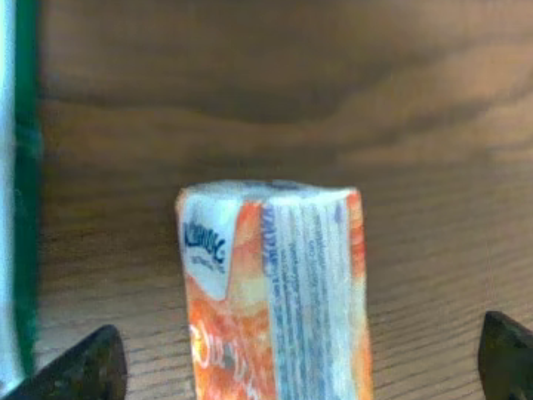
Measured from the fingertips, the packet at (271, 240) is 2.9 centimeters away.
